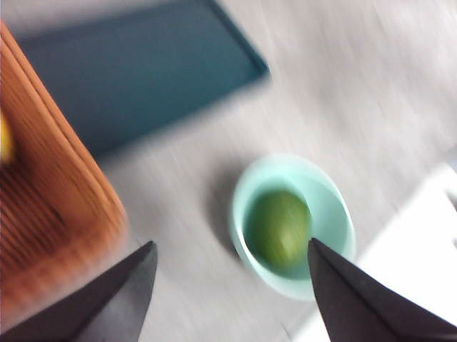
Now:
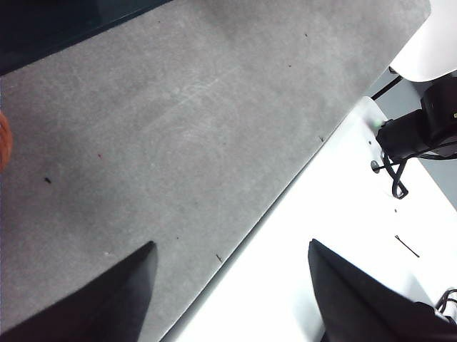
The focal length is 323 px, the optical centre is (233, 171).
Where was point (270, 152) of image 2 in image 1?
hidden
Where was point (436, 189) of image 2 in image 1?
out of view
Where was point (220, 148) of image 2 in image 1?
hidden
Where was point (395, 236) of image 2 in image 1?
out of view
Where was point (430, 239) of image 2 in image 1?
out of view
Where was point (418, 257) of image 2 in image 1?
out of view
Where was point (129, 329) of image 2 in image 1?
on the gripper
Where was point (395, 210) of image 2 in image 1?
out of view
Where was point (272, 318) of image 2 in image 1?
out of view
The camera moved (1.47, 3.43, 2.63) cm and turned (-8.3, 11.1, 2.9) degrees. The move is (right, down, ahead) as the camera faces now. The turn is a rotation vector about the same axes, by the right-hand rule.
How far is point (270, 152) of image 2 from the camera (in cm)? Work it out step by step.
Same point in image 1: hidden, so can't triangulate
Estimated depth ≈ 37.8 cm
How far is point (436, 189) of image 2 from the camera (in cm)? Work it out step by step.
Same point in image 1: out of view, so can't triangulate
Estimated depth ≈ 54.9 cm
